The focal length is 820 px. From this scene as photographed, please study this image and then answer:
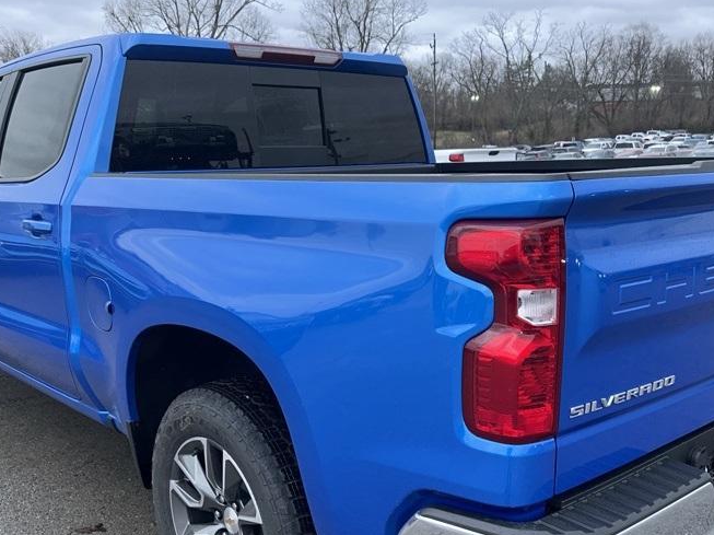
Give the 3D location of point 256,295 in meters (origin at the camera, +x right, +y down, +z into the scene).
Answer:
(-0.28, 0.08, 2.28)

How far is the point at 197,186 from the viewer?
2.57 meters

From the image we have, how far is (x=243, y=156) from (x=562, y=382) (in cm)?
223

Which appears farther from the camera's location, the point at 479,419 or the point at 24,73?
the point at 24,73

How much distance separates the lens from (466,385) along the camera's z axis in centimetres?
182

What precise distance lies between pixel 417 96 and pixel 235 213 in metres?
2.54

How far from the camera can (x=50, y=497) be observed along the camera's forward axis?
12.9 ft

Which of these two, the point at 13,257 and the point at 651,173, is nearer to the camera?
the point at 651,173

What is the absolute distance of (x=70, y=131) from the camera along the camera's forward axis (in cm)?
339

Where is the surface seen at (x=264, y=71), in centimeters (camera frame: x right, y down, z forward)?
(-42, -88, 378)

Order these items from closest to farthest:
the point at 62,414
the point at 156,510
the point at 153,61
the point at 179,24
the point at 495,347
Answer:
the point at 495,347 → the point at 156,510 → the point at 153,61 → the point at 62,414 → the point at 179,24

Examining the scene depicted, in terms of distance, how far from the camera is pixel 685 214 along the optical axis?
209 cm

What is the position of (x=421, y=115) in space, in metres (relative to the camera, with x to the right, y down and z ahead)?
(0.35, -0.81, 4.49)

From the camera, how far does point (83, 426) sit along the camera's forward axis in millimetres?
4932

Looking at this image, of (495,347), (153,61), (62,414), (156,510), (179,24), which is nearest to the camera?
(495,347)

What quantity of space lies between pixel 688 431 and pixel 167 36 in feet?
8.19

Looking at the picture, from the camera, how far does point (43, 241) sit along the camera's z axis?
3.35 meters

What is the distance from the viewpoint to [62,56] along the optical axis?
366 cm

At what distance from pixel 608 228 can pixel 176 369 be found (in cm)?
176

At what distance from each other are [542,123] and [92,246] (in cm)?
7985

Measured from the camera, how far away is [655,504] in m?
1.91

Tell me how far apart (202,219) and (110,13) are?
2020 inches

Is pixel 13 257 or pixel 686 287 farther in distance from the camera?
pixel 13 257
